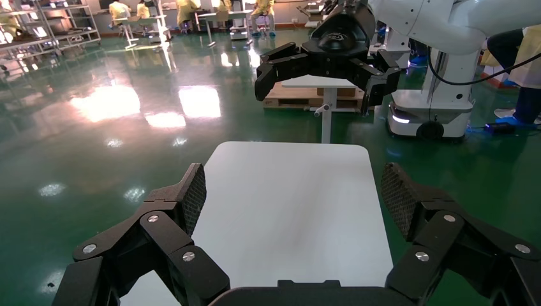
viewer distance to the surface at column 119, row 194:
2.22 meters.
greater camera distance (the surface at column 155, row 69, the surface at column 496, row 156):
The surface at column 155, row 69.
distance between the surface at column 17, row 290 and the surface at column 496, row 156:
3.39 meters.
